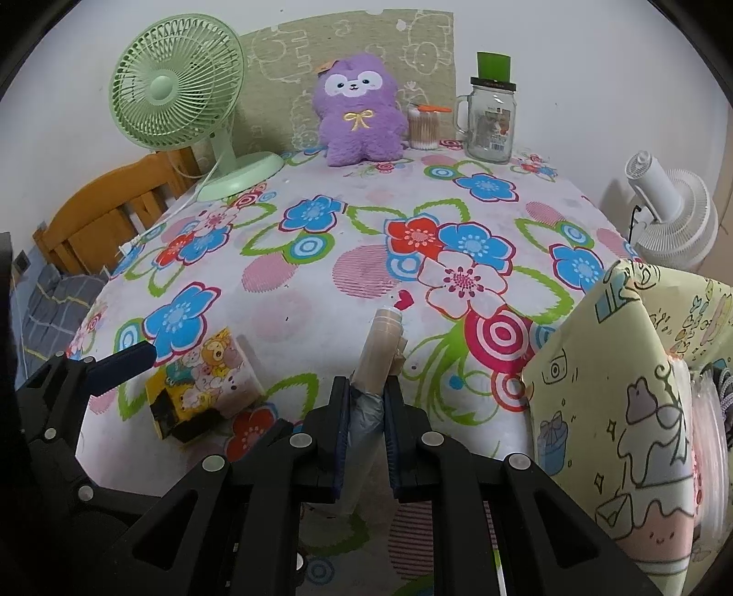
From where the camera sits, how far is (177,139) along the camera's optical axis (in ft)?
0.905

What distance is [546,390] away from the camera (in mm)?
109

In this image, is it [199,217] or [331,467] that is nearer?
[331,467]

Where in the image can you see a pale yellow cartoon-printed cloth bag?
(642, 412)

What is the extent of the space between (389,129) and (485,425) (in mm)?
402

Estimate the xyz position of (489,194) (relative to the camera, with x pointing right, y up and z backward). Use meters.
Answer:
(0.152, 0.145, -0.296)

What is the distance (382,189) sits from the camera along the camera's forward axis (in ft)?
1.049

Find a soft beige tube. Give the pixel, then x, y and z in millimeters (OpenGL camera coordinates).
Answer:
[382, 348], at (8, -14, -116)

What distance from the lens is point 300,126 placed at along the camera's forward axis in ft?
1.502

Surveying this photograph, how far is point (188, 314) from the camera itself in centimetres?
21.4

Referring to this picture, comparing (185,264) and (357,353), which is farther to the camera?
(185,264)

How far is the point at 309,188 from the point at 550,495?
0.385 m

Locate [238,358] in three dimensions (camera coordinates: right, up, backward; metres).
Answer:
(-0.073, -0.026, -0.151)

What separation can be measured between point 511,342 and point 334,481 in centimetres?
14.6

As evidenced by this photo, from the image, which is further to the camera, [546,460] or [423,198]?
[423,198]

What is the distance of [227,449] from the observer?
5.47 inches

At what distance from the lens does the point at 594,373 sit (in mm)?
72

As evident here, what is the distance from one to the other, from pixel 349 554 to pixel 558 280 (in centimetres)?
24.3

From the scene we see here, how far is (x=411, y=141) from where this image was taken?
0.420m
